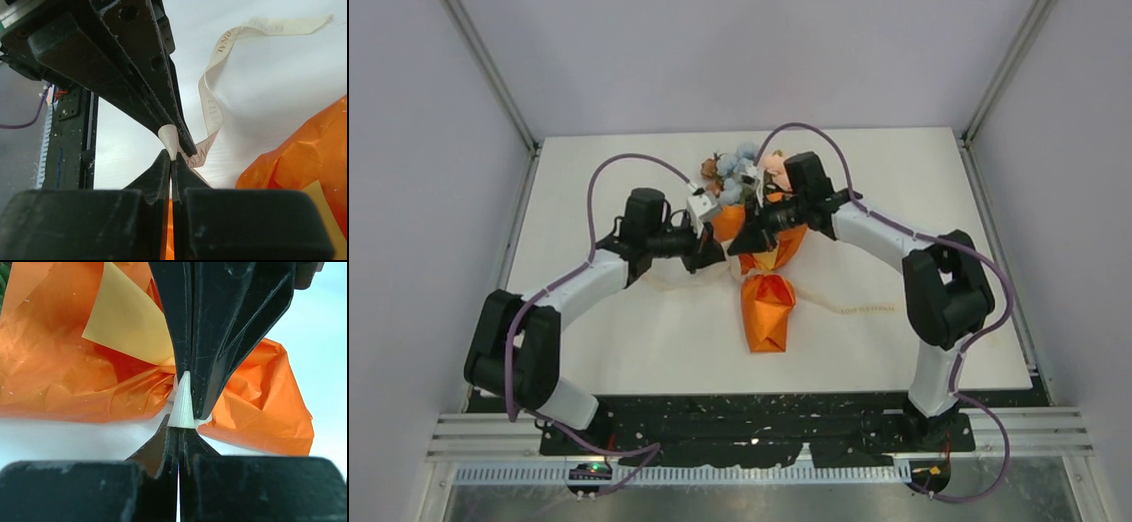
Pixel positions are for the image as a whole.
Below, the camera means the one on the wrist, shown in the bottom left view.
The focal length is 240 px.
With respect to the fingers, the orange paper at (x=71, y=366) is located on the left.
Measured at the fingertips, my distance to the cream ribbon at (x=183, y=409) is 3.4 centimeters.
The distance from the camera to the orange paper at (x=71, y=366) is 19.4 centimeters.
